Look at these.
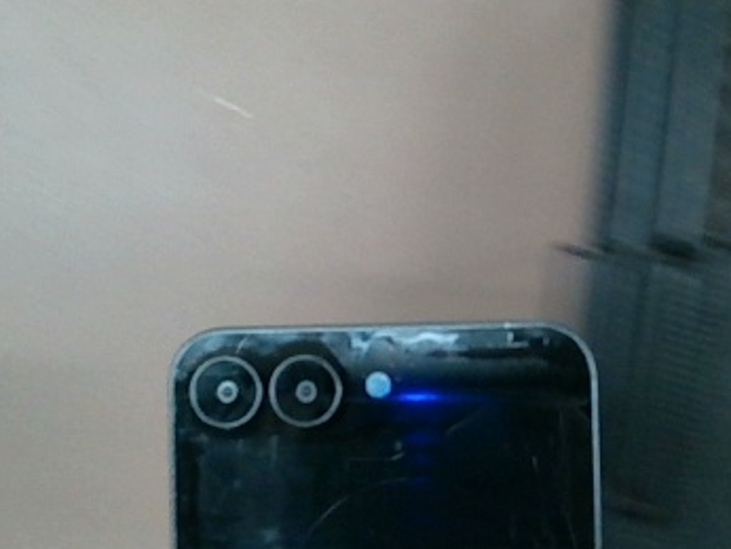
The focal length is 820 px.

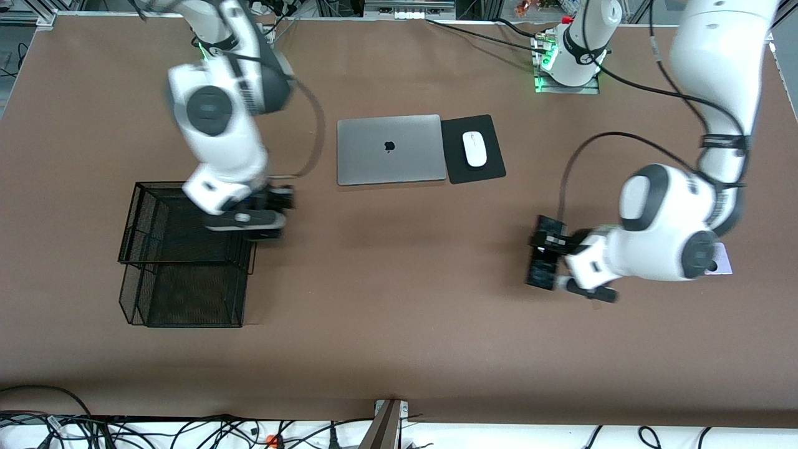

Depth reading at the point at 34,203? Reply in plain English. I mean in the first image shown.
Its depth is about 38.0 cm.
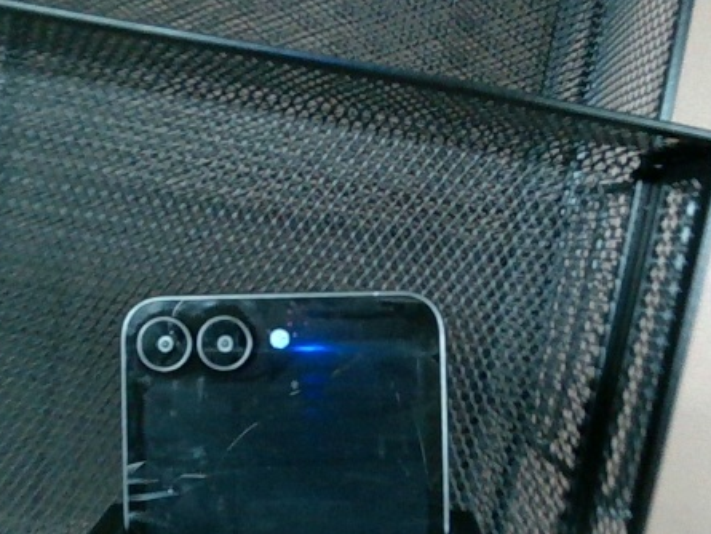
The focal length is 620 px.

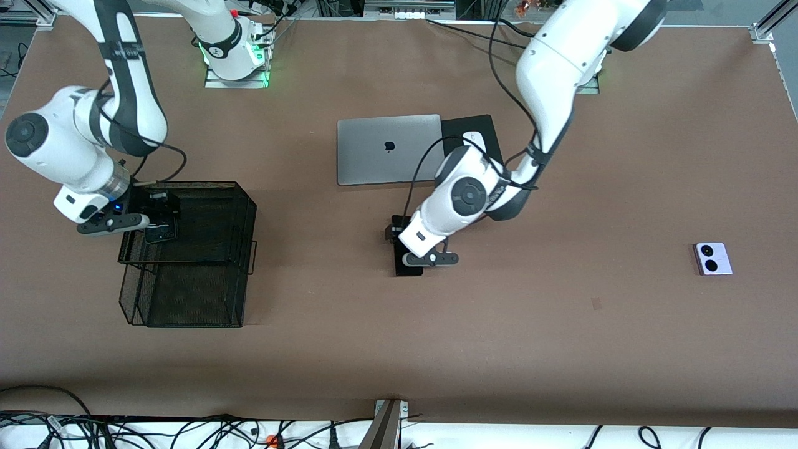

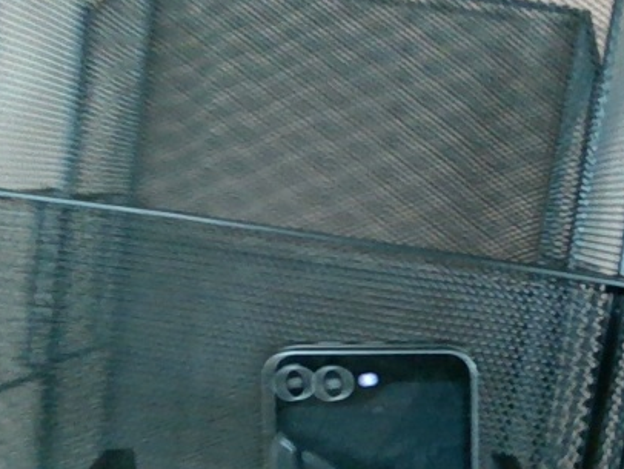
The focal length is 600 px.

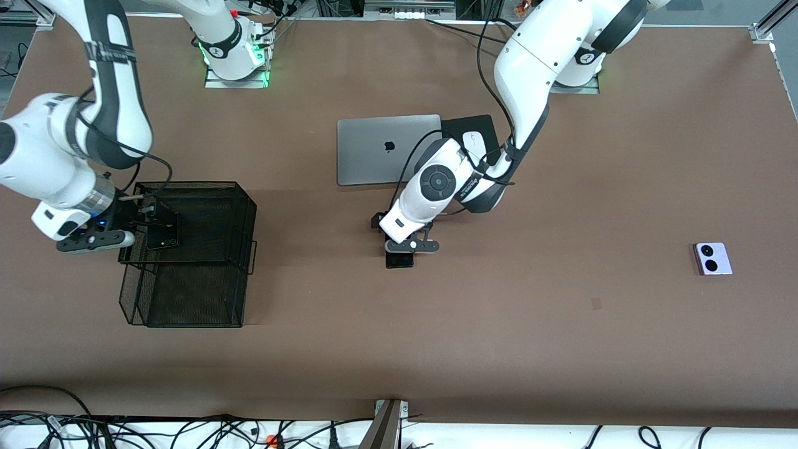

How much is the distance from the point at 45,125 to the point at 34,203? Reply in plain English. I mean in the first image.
The distance is about 3.4 cm.
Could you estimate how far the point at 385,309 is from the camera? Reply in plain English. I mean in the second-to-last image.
Approximately 33.2 cm.
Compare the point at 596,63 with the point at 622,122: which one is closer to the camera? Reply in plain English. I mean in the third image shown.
That's the point at 622,122.
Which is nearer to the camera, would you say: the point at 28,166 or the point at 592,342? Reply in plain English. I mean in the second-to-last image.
The point at 592,342 is closest.
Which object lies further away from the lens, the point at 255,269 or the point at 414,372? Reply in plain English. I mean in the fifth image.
The point at 255,269 is more distant.
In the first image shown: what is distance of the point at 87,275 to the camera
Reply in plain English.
Close to 38.1 cm.
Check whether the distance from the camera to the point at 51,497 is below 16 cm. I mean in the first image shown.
no
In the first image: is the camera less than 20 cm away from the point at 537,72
no
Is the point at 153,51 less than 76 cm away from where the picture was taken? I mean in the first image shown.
yes
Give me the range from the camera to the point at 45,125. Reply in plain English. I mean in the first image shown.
It's about 38.0 cm away.
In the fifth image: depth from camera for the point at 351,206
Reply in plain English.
Maybe 33.7 cm.
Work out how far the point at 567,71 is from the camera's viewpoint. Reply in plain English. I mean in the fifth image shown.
That's 31.8 cm.
